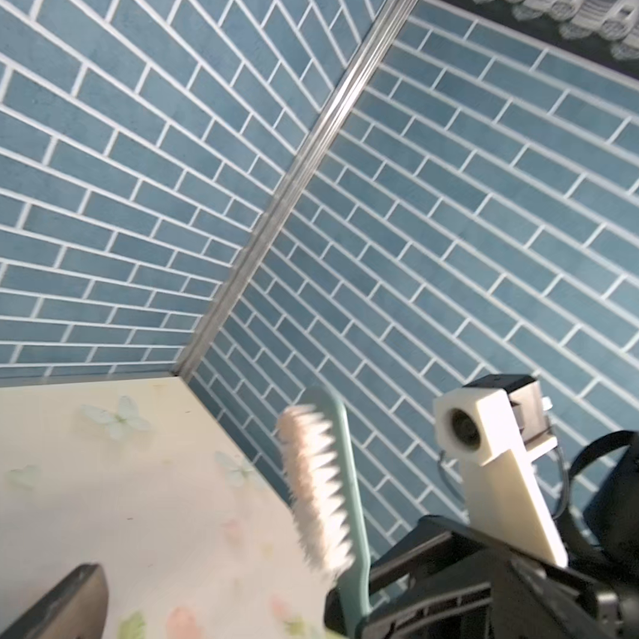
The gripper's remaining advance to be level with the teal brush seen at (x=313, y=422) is 59 millimetres.
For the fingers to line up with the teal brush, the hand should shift 5 millimetres right.
